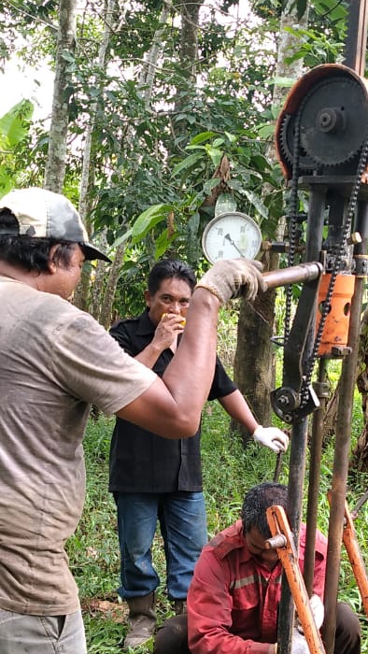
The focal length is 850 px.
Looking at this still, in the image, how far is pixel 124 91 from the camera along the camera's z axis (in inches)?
288

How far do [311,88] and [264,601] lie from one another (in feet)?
5.83

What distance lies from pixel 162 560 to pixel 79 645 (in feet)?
9.37

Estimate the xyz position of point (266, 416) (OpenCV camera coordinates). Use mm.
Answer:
(677, 731, 6947)

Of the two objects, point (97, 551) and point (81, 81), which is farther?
point (81, 81)

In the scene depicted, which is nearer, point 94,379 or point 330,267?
point 94,379

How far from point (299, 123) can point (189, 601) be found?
1.70 m

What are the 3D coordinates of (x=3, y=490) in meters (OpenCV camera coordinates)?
(-0.43, 0.39, 2.05)

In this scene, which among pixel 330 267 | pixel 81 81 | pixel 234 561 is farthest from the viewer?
pixel 81 81

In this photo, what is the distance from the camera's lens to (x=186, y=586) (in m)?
4.07

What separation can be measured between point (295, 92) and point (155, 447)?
1913 mm

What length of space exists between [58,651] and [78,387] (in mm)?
665

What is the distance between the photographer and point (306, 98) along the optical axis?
102 inches

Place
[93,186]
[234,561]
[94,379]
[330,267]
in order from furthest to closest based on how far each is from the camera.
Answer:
[93,186]
[234,561]
[330,267]
[94,379]

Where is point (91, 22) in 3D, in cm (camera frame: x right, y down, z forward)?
(-121, -397, 1190)

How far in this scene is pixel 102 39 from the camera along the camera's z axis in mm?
10191

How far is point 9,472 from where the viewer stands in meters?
2.05

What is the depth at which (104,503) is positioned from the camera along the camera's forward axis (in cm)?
584

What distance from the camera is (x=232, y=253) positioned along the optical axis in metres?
2.81

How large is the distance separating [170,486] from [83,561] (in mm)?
1215

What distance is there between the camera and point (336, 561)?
2.67 m

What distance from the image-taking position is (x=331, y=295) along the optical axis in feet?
8.11

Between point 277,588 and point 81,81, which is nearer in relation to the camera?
point 277,588
